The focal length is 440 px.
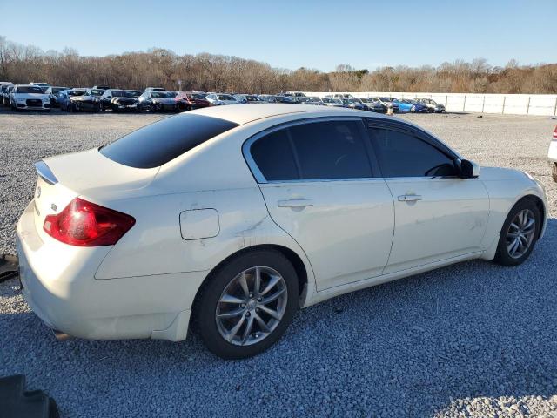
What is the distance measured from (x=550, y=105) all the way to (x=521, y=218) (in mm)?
51169

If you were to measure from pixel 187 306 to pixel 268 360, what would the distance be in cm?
72

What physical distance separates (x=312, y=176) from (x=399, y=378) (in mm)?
1433

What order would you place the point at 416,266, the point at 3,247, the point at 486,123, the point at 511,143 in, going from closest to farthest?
the point at 416,266
the point at 3,247
the point at 511,143
the point at 486,123

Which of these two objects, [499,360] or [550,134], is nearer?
[499,360]

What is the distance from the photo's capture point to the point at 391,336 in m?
3.27

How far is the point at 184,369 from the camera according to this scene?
2.82m

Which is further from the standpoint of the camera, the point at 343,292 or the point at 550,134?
the point at 550,134

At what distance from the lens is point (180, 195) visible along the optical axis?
2555 mm

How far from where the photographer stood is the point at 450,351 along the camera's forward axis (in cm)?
310

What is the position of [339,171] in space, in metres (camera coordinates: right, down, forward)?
(0.45, -0.28, 3.26)

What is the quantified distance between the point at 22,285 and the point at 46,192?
2.02 feet

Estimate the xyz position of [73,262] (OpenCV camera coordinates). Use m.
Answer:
(-1.08, 0.28, 2.34)

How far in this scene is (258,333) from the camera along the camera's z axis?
3.00 m

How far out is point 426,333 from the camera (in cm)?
332

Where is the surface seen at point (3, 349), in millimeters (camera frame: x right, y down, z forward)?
(-1804, 923, 2914)

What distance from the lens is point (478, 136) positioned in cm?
2031

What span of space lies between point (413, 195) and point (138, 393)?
7.87 ft

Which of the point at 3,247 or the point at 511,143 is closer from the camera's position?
the point at 3,247

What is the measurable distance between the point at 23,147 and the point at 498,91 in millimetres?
77592

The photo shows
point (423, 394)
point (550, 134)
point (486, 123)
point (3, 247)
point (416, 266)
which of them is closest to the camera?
point (423, 394)

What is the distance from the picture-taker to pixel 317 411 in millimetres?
2490

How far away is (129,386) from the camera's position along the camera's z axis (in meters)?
2.65
